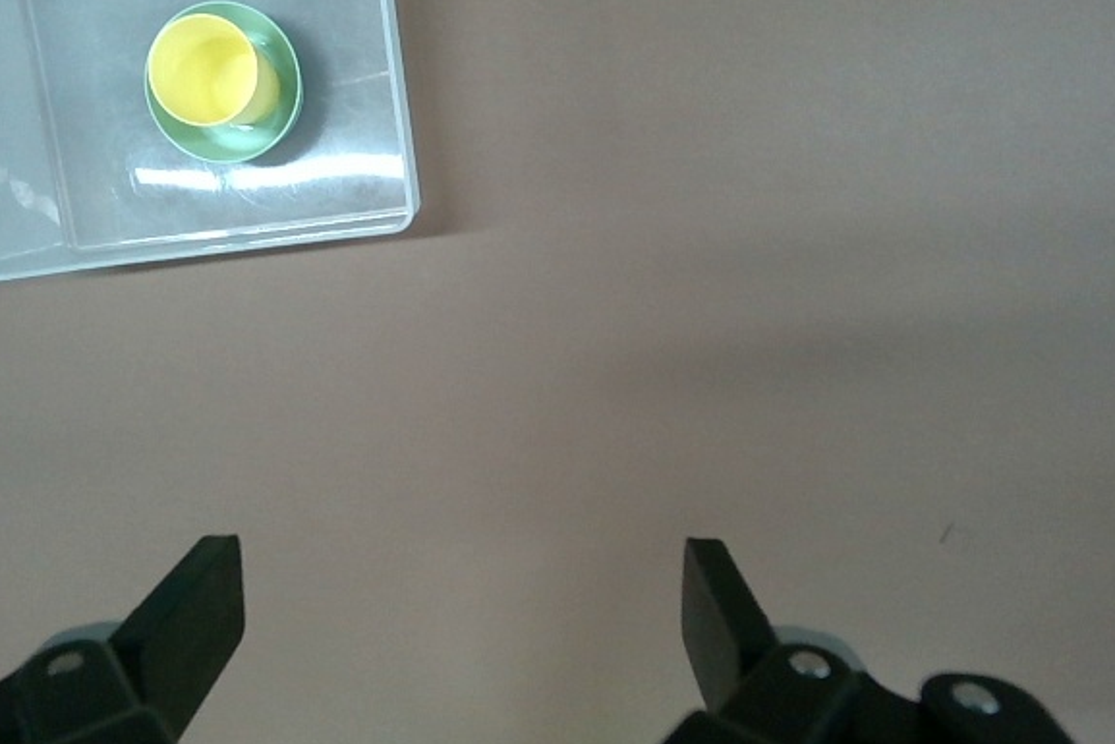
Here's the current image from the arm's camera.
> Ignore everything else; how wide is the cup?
Roughly 86 millimeters.
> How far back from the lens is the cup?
Roughly 549 millimeters.
